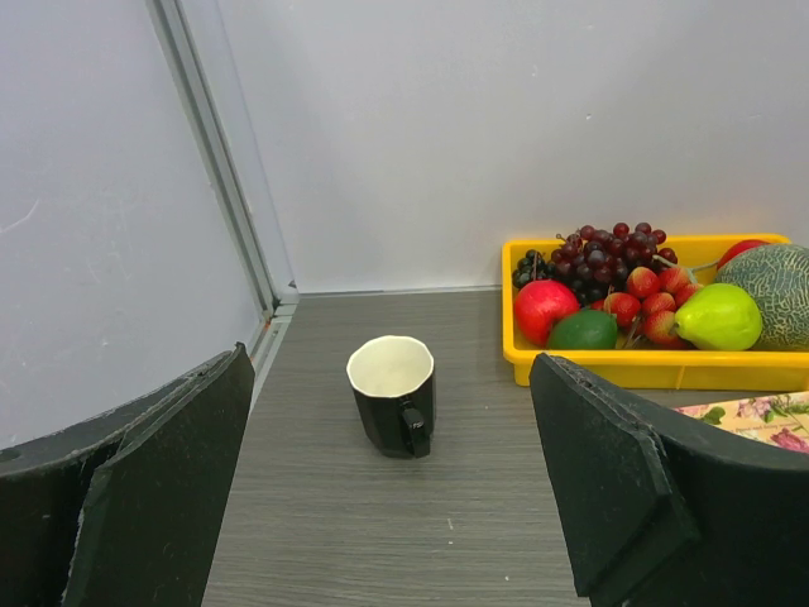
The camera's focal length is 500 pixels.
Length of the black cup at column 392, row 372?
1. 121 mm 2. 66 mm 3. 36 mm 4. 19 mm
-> 1
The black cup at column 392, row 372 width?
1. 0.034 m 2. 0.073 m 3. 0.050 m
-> 2
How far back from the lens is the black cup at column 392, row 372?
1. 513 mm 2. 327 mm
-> 1
